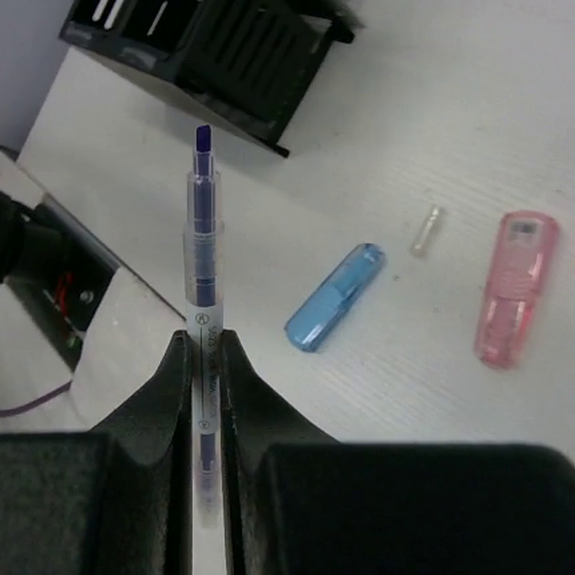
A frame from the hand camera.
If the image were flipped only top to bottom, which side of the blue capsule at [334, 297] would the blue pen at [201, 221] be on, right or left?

left

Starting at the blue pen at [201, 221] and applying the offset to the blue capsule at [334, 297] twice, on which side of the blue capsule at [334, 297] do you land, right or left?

right

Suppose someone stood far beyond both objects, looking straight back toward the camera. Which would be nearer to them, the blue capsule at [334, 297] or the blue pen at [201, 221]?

the blue capsule

